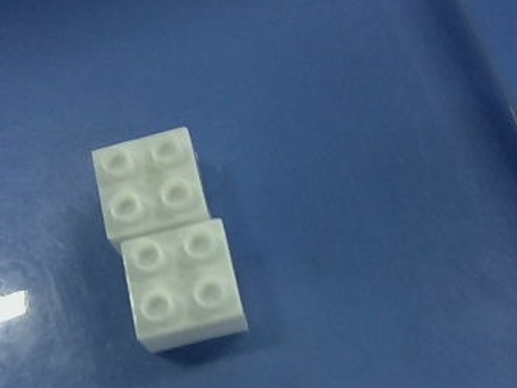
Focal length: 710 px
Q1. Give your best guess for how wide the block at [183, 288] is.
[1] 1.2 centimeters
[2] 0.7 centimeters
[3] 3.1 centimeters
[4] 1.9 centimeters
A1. [3] 3.1 centimeters

